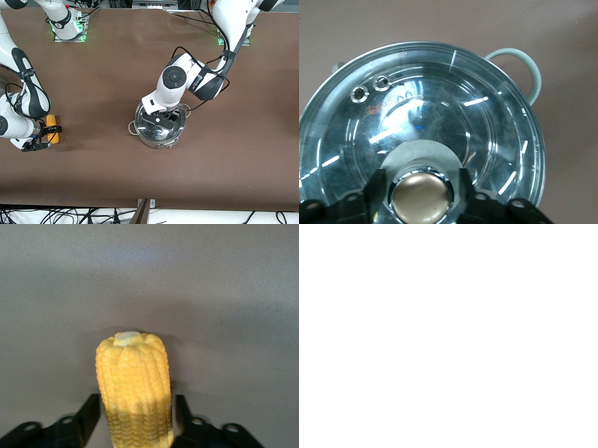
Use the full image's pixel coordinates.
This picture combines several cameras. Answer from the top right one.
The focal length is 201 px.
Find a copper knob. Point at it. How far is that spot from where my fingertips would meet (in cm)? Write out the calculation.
Where the fingertips would meet: at (422, 178), depth ≈ 16.4 cm
Copper knob: at (420, 199), depth ≈ 13.6 cm
Forward = object depth - fingertip depth = 13.6 - 16.4 = -2.8 cm
Right of the fingertips ≈ 0.1 cm
Down from the fingertips ≈ 0.4 cm
Total distance = √(forward² + right² + down²) = √((-2.8)² + 0.1² + 0.4²) = 2.8 cm
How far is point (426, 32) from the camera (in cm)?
31.8
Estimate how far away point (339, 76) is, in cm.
17.8
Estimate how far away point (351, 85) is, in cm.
18.6
